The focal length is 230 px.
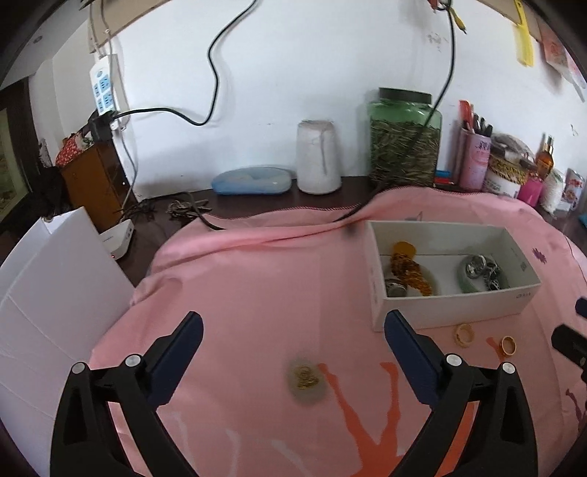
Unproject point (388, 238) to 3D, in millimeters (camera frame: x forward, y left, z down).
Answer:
(219, -98, -11)

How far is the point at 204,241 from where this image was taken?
10.21 inches

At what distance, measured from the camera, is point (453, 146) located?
12.97 inches

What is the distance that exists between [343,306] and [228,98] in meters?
0.38

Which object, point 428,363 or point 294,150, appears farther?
point 294,150

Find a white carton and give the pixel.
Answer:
[55,294]

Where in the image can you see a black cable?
(346, 218)

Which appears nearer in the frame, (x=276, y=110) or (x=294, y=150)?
(x=276, y=110)

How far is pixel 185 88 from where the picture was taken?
0.30 meters

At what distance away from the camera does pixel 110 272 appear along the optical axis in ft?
0.54

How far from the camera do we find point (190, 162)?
404 mm

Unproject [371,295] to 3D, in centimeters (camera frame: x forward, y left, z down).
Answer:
(19.5, -7.0, 4.2)

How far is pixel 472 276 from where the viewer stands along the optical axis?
0.19 metres

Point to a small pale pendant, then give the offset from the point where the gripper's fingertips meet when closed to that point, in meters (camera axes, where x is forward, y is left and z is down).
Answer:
(306,380), offset (0.018, -0.010, 0.063)

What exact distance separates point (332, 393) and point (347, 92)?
1.331ft

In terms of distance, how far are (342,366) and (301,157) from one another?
295mm

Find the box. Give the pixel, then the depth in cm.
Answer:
[451,305], 14.0 cm

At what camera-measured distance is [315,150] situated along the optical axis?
312 mm

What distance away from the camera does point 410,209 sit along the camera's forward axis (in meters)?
0.29

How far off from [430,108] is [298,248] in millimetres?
281

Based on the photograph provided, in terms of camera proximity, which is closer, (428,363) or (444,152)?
(428,363)
